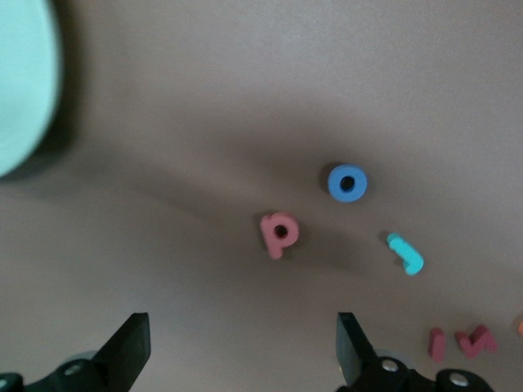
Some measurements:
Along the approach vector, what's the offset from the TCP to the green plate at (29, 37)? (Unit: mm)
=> The remaining forward travel before the fingers are even with the green plate at (29, 37) is 40 millimetres.
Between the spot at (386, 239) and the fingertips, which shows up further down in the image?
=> The fingertips are further down in the image.
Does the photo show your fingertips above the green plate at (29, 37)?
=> No.
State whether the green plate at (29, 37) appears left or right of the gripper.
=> For alignment with the green plate at (29, 37), the direction of travel is left.
